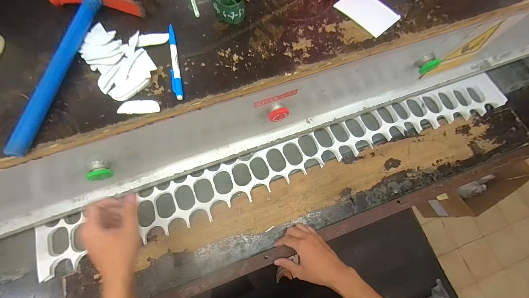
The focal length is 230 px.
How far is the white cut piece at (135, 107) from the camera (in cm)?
31.3
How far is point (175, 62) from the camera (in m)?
0.332
